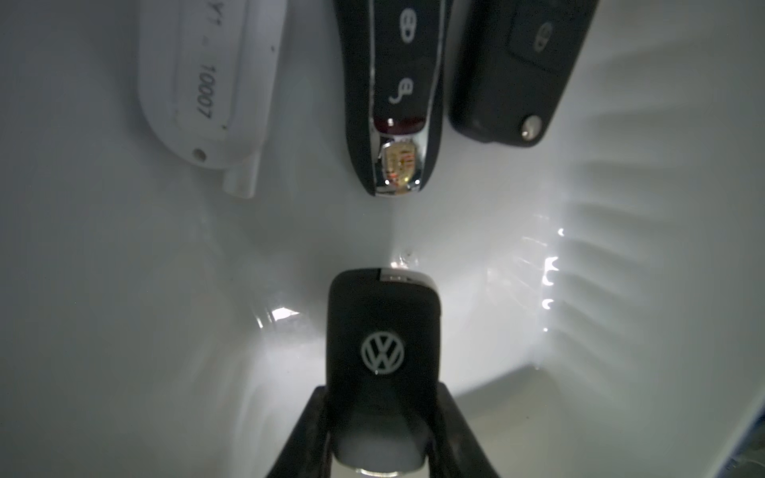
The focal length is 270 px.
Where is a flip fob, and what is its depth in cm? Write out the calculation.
Position in the image: (518, 70)
Opposite edges: (455, 49), (569, 78)
Size in the image = sqrt((569 - 455)^2 + (78 - 49)^2) = 118 px
Actual size: about 3.5 cm
Depth = focal length * actual size / size in the image = 270 * 3.5 / 118 = 8.0 cm
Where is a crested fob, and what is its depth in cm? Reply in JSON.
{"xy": [397, 103], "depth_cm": 7.6}
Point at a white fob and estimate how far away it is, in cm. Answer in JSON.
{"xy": [207, 91], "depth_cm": 7.2}
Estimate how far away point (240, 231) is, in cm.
9.7
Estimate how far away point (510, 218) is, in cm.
10.9
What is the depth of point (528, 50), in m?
0.076
